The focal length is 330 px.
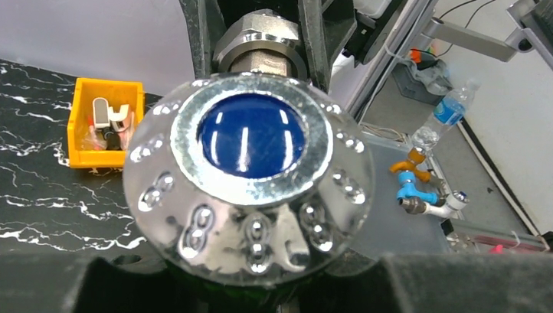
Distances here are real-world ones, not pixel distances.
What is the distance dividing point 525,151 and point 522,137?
0.10 meters

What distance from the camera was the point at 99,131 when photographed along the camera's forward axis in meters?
0.60

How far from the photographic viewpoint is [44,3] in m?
0.63

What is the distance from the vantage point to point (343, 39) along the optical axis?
0.17 m

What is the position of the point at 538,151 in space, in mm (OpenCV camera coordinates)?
(1643, -29, 2187)

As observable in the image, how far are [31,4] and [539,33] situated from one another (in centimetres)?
90.4

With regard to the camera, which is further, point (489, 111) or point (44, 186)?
point (489, 111)

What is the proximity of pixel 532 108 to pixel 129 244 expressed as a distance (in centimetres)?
263.9

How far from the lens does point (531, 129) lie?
2253mm

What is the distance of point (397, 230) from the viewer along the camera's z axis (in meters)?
0.70

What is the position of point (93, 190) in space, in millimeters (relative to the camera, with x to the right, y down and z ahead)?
(-311, 57, 538)

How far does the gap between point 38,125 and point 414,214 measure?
79.7 centimetres

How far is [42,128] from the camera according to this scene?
0.59 m

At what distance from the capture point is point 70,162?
20.55 inches

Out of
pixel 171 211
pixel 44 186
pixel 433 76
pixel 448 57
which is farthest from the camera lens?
pixel 448 57

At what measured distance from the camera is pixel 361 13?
46.7 centimetres

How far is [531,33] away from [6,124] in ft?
2.92

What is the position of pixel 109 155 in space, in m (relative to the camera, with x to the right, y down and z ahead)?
(-0.287, -0.001, 0.546)

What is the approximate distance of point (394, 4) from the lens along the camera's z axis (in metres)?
0.47

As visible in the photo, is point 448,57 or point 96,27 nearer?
point 96,27

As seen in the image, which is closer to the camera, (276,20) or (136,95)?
(276,20)

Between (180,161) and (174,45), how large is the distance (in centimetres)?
71.4

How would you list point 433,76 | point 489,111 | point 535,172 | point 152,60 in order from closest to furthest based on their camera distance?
point 152,60
point 535,172
point 489,111
point 433,76
